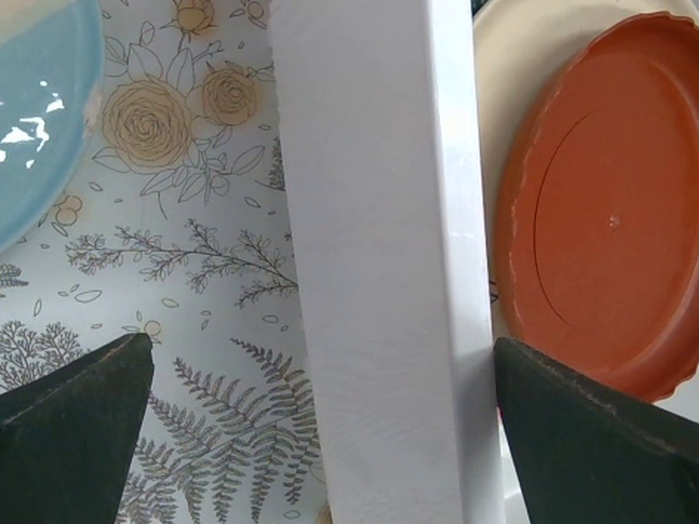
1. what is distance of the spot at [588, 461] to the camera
roughly 3.8 in
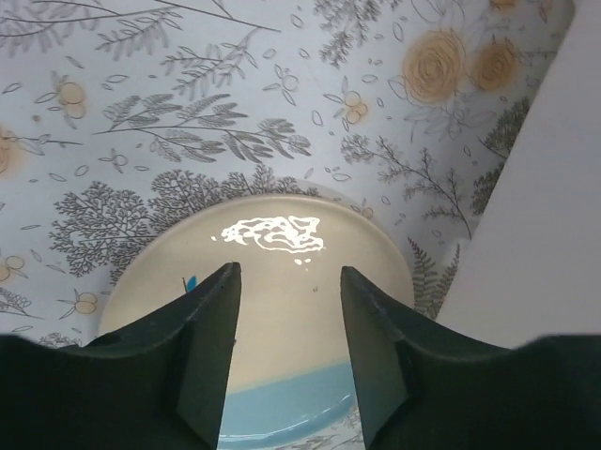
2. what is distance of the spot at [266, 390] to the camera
roughly 11.1 in
